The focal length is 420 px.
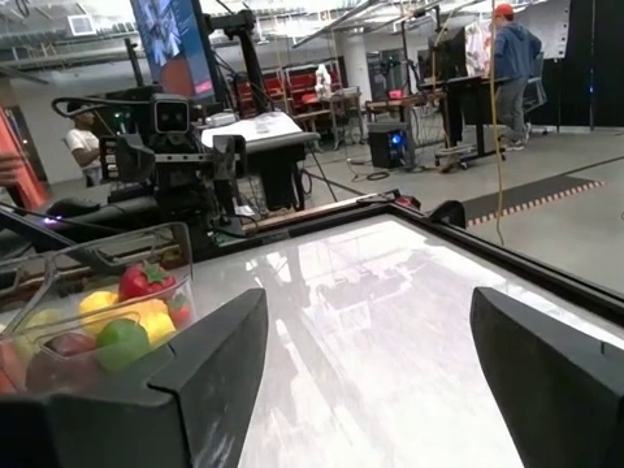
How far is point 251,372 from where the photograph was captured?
92 millimetres

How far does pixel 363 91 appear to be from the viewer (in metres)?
4.845

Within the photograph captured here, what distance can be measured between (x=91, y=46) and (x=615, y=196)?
15.858 feet

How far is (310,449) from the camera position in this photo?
0.307 m

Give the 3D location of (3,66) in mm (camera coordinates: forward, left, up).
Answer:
(4029, 2897, 1568)

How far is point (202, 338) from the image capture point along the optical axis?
0.254 ft

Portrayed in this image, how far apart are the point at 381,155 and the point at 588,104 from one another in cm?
237.6

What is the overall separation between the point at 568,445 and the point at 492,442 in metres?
0.254

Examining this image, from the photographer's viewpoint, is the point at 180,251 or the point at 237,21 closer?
the point at 180,251

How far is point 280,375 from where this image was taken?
0.397m

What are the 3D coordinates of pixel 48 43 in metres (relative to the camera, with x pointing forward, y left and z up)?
(4.176, 2.569, 1.860)

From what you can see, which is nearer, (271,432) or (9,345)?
(271,432)

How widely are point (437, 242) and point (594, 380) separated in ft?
1.998

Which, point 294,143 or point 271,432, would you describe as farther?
point 294,143

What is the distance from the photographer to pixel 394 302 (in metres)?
0.491

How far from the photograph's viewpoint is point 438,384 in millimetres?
347

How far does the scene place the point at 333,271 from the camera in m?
0.608
